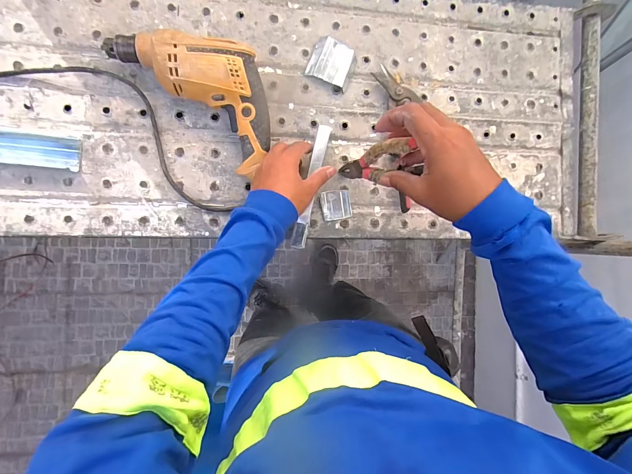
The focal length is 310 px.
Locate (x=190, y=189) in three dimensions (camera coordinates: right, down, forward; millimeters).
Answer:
(-188, -71, 470)

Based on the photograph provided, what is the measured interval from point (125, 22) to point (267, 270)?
1034 mm

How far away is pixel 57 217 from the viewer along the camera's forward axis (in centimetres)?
44.5

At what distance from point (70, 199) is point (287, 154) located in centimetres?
32.3

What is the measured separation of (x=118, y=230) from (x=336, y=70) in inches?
15.97

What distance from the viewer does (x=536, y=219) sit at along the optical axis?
0.880ft

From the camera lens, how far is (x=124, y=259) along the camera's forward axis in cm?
131.0

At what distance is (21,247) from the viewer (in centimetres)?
128.1

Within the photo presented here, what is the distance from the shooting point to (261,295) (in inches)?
51.20

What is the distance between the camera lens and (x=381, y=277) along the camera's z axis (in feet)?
4.909

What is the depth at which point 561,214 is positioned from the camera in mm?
559

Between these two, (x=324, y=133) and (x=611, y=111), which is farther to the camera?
(x=611, y=111)

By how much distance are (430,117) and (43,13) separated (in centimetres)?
55.4

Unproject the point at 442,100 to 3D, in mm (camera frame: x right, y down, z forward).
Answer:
(215, -231, 531)

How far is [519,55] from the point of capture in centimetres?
55.3

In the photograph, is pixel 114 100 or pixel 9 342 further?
pixel 9 342

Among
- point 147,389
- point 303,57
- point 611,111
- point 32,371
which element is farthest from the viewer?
point 32,371

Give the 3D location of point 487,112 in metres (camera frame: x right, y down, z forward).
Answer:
(0.296, -0.215, 0.543)

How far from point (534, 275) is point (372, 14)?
0.474 meters

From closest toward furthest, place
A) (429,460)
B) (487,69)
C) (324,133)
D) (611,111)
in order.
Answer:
(429,460) → (324,133) → (487,69) → (611,111)

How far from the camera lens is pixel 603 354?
263 millimetres

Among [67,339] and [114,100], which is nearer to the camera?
[114,100]

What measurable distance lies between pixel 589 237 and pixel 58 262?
1.719 meters
